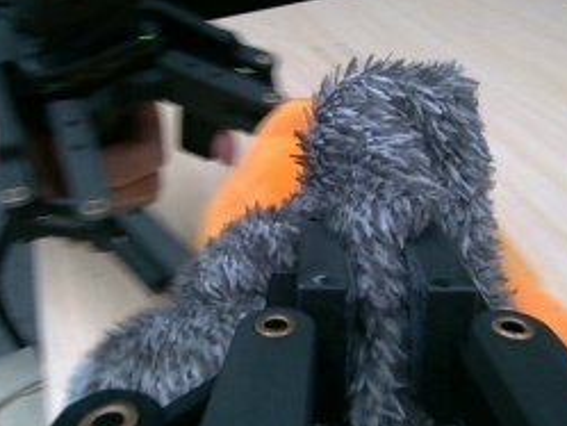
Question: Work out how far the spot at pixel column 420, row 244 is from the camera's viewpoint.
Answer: 81 mm

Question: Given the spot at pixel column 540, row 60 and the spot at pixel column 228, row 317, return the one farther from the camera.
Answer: the spot at pixel column 540, row 60

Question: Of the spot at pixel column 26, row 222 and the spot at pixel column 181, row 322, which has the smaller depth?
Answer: the spot at pixel column 181, row 322

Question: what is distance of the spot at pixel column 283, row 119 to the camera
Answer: 165 mm

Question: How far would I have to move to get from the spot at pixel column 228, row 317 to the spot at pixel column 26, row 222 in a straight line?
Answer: 92 mm

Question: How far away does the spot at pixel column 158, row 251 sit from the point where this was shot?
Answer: 145 mm

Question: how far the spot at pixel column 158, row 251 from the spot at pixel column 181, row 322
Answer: 62 mm

